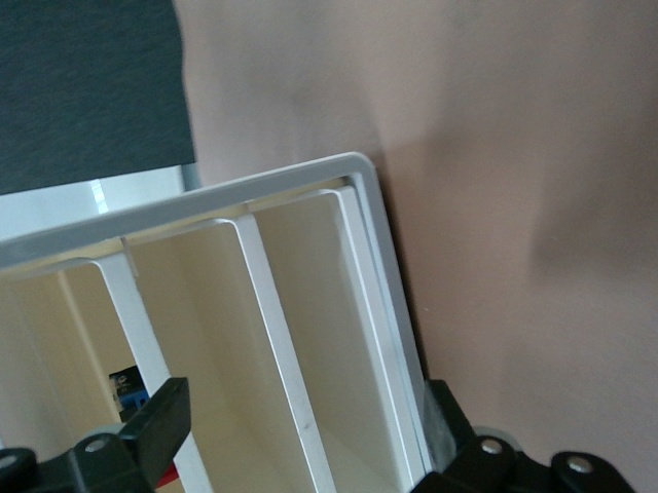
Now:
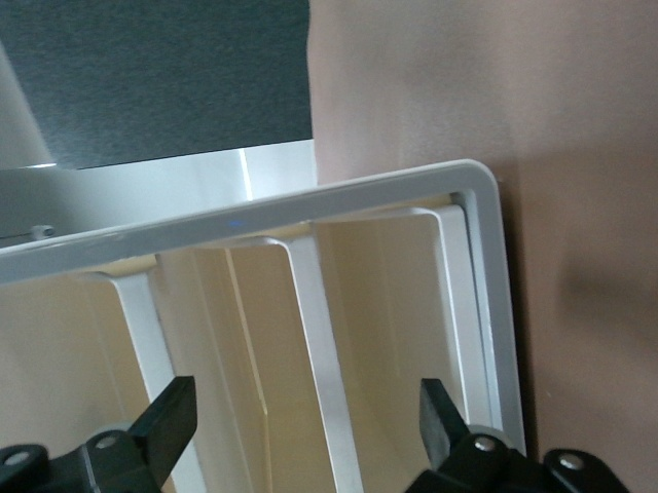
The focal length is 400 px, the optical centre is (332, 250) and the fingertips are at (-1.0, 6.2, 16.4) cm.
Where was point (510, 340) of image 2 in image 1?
[400, 291]
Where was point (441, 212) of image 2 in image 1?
[340, 190]
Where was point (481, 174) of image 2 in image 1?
[363, 161]
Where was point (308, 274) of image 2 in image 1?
[252, 244]
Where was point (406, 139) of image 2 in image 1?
[296, 144]
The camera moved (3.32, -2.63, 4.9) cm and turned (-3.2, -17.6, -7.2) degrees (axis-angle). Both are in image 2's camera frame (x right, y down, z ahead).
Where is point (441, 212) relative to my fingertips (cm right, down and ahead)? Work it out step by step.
Match in image 1: (340, 190)
Lens distortion: small
Corrected for the turn = (340, 190) rotated by (3.2, 17.6, 7.2) degrees = (478, 172)
Disparity in y = 172 - 212 = -40 px
Pixels from centre = 172 - 250 = -78 px
Depth = (focal length · move down - pixels from centre · move ahead) / disparity = (400 · (-2.63) - (-78) · 4.9) / (-40) = (-1052 - (-382.2)) / (-40) = -669.8 / (-40) = 16.7 cm
Right of the camera = (x - centre x) · depth / focal length = (441 - 332) · 16.7 / 400 = 4.6 cm
Down from the camera = (y - centre y) · depth / focal length = (212 - 250) · 16.7 / 400 = -1.6 cm
From the fingertips = (right, down, depth) - fingertips = (4.6, -1.6, 16.7) - (-1.0, 6.2, 16.4) = (5.6, -7.8, 0.3) cm
Would closing now pinch that exact spot? no
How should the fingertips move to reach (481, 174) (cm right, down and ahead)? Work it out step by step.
Match in image 1: (363, 161)
Lens distortion: small
Corrected for the turn = (363, 161) rotated by (3.2, 17.6, 7.2) degrees = (509, 142)
Disparity in y = 142 - 174 = -32 px
Pixels from centre = 142 - 250 = -108 px
Depth = (focal length · move down - pixels from centre · move ahead) / disparity = (400 · (-2.63) - (-108) · 4.9) / (-32) = (-1052 - (-529.2)) / (-32) = -522.8 / (-32) = 16.3 cm
Right of the camera = (x - centre x) · depth / focal length = (481 - 332) · 16.3 / 400 = 6.1 cm
Down from the camera = (y - centre y) · depth / focal length = (174 - 250) · 16.3 / 400 = -3.1 cm
From the fingertips = (right, down, depth) - fingertips = (6.1, -3.1, 16.3) - (-1.0, 6.2, 16.4) = (7.1, -9.3, -0.1) cm
Would closing now pinch that exact spot? no
